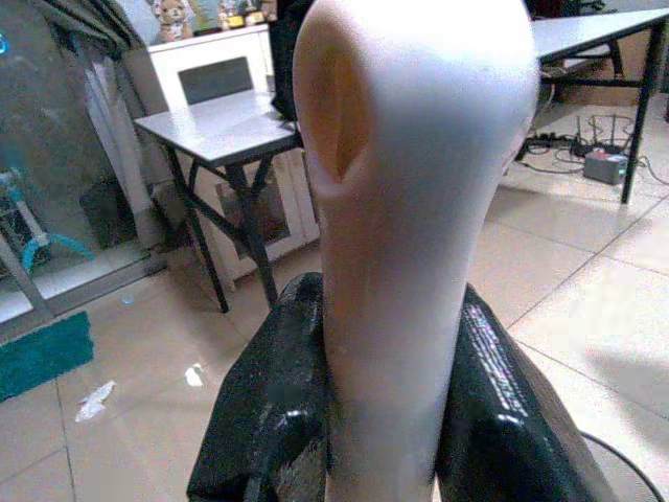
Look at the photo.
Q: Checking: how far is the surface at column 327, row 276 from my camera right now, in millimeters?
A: ~61 mm
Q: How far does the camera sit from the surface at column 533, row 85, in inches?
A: ~2.4 in
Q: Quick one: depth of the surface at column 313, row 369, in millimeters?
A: ~61 mm
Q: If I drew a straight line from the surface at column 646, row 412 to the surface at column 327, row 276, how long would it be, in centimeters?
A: ~107.0 cm
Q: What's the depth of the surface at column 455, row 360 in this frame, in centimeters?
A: ~6.5 cm
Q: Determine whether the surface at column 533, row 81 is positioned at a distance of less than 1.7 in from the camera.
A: no
